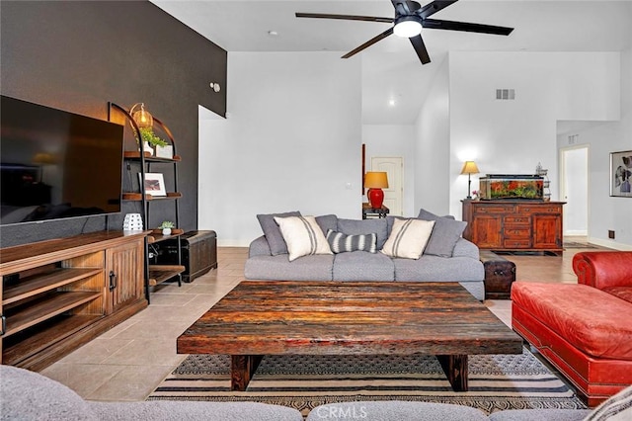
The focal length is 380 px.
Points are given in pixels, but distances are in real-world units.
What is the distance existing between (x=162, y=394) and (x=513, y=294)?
230 centimetres

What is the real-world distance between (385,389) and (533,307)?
3.57ft

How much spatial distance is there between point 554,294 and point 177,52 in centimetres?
496

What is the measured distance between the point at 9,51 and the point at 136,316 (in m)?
2.13

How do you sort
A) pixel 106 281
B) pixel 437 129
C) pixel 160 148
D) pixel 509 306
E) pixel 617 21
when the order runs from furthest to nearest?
pixel 437 129, pixel 617 21, pixel 160 148, pixel 509 306, pixel 106 281

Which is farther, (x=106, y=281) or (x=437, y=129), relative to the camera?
(x=437, y=129)

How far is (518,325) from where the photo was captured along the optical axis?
8.57 ft

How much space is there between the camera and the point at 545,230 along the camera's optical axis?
6.08m

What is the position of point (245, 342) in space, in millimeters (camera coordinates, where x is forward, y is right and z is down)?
(1672, -312, 582)

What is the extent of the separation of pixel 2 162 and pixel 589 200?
8891mm

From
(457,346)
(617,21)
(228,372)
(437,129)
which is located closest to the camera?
(457,346)

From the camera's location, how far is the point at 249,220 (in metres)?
6.73

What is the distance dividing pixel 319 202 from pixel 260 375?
15.3ft

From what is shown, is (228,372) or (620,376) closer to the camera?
(620,376)

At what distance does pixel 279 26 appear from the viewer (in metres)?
5.48

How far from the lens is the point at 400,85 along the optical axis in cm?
803

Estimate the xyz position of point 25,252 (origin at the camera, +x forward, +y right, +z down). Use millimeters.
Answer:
(2275, -1748, 252)

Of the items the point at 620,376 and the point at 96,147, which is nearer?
the point at 620,376

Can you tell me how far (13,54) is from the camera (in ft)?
8.62

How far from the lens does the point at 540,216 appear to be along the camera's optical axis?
6.09m

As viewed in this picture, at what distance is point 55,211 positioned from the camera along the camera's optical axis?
2672 mm

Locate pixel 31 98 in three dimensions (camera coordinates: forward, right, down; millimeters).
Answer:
(2783, -2094, -824)

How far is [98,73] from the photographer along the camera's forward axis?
11.4ft
